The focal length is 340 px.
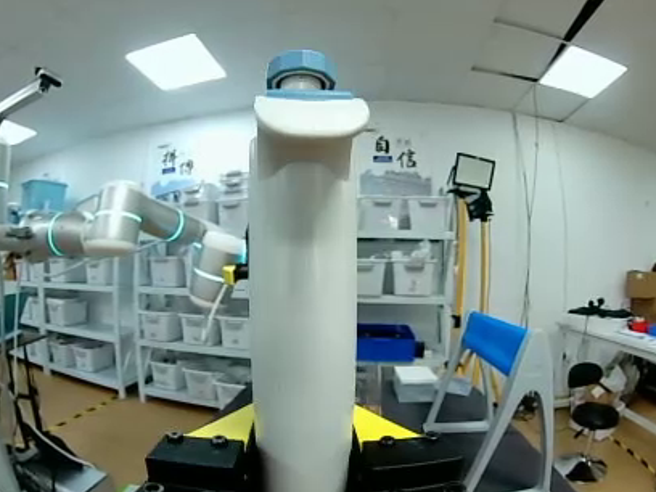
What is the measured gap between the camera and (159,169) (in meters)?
3.010

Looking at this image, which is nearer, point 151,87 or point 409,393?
point 409,393

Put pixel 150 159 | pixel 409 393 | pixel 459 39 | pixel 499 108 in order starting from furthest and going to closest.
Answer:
pixel 150 159 → pixel 499 108 → pixel 459 39 → pixel 409 393

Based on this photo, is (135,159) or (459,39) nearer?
(459,39)

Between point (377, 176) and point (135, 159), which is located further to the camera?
point (135, 159)

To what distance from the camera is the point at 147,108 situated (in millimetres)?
2767

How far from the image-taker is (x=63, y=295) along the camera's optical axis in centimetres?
286.5

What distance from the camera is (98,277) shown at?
238.6 cm

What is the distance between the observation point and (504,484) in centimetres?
39.1

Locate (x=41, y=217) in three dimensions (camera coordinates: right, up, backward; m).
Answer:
(-0.817, 0.110, -0.716)

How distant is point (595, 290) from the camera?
8.097 ft

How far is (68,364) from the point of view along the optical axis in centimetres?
245.3

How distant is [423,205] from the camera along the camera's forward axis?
2.181m

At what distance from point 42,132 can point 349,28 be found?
3412mm

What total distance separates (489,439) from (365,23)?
2.217m

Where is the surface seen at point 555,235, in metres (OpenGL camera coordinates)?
(2.052, 0.152, -2.567)

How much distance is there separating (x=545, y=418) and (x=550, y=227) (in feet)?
9.336

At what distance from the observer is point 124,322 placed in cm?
270.5

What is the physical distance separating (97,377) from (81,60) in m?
2.686

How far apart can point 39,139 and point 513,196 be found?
199.62 inches

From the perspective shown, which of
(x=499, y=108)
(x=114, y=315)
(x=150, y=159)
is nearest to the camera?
(x=114, y=315)

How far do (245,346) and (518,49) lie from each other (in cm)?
286.3

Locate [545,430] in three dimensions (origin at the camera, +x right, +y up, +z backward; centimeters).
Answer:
(30.4, -23.7, -34.1)
